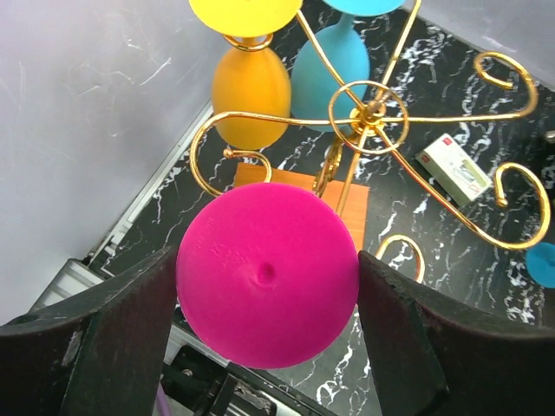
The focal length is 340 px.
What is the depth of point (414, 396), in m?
0.083
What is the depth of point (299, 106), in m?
0.367
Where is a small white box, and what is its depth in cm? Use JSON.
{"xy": [444, 158], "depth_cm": 54.9}
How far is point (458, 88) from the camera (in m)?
0.627
